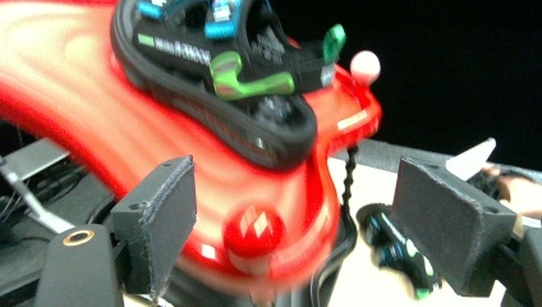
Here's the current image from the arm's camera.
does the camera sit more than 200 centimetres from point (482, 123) No
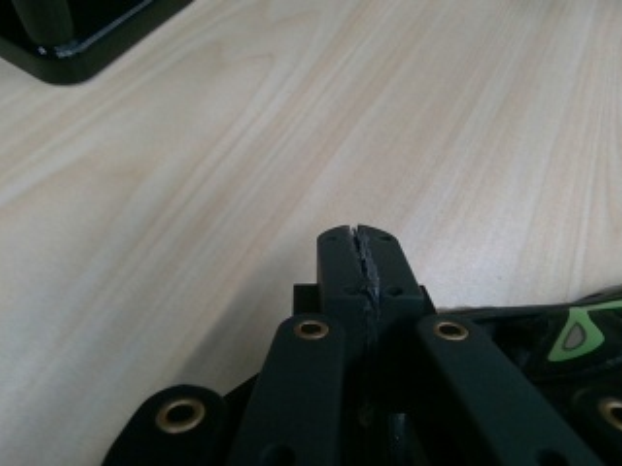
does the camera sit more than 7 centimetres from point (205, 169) Yes
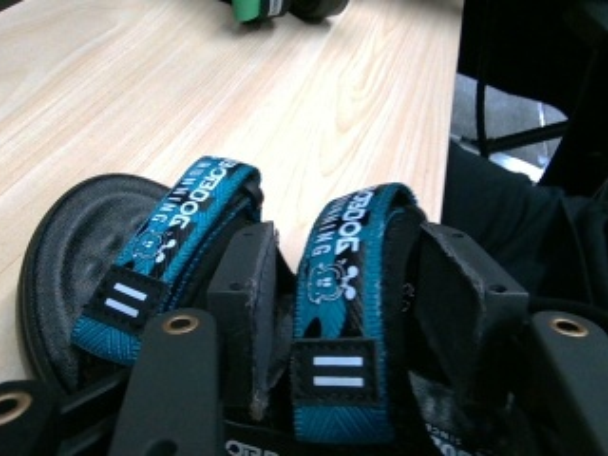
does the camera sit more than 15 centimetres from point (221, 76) Yes
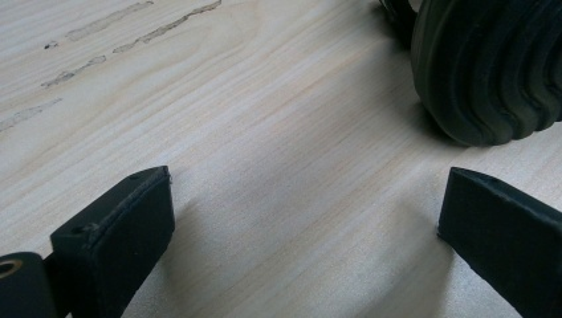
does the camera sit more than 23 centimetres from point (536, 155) No
